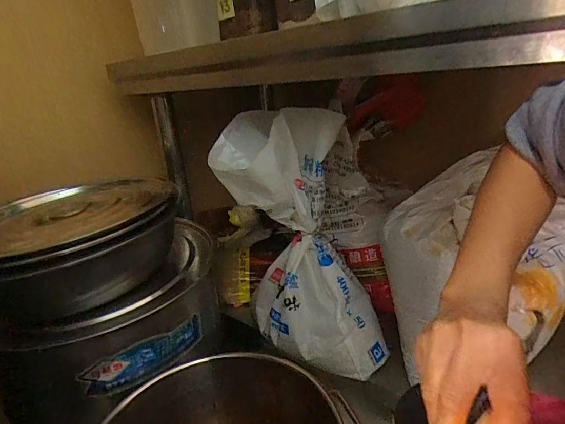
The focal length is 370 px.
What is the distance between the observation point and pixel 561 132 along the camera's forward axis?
0.314 m

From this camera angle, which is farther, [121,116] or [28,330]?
[121,116]

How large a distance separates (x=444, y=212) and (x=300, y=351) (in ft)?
1.239

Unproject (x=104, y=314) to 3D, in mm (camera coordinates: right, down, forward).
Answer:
(-254, 146, 523)

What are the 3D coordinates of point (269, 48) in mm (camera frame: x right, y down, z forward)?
(-19, -240, 539)

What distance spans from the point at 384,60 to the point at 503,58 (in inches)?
5.00

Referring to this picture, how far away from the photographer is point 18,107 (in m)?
0.901

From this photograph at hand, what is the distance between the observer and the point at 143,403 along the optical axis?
594mm

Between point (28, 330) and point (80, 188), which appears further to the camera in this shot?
point (80, 188)

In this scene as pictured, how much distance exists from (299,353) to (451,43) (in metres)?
0.565

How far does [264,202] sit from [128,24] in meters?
0.410

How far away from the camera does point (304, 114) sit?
2.240 feet

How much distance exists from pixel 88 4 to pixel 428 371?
76.2cm

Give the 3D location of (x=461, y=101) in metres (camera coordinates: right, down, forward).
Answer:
(0.446, -0.274, 0.913)

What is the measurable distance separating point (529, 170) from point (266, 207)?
1.306 feet

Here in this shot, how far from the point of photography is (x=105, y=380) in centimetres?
50.8

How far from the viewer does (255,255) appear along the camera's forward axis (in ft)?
3.089

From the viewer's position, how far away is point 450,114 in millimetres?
934

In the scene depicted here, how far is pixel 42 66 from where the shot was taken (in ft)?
2.625

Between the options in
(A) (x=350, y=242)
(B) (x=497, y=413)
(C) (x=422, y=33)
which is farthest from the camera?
(A) (x=350, y=242)

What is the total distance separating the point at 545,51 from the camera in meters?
0.339

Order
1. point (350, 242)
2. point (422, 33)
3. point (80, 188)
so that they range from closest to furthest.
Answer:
point (422, 33) < point (80, 188) < point (350, 242)
